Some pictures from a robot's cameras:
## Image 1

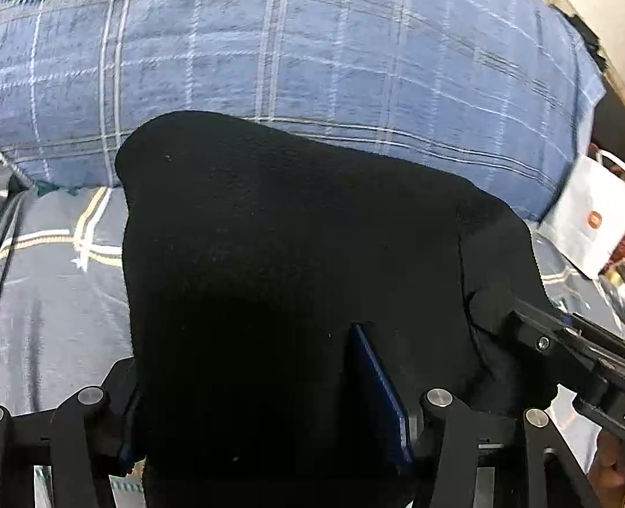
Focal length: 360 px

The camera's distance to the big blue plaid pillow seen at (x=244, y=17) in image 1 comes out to 290mm.
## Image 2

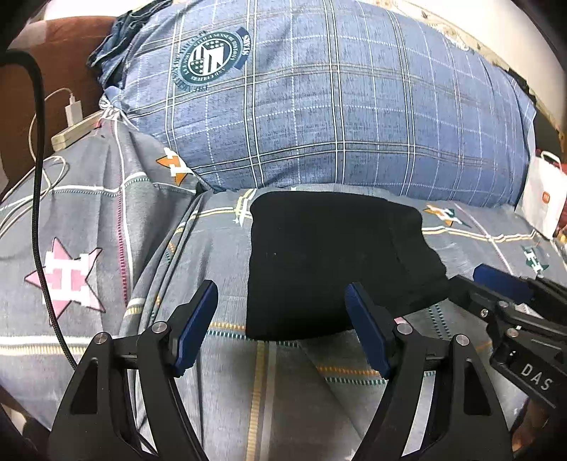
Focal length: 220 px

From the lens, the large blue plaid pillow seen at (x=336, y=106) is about 341mm away.
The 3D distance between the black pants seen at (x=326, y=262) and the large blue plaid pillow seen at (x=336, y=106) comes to 306mm.
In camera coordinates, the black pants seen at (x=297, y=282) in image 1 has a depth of 105mm.
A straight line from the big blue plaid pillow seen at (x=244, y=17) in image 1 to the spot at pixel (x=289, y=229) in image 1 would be 294mm long.
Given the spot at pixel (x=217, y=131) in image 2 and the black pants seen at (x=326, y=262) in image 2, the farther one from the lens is the spot at pixel (x=217, y=131) in image 2.
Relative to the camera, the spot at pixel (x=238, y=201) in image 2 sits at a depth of 365mm.
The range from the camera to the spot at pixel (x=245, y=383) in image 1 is 90mm.
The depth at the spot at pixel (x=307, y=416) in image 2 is 127mm.
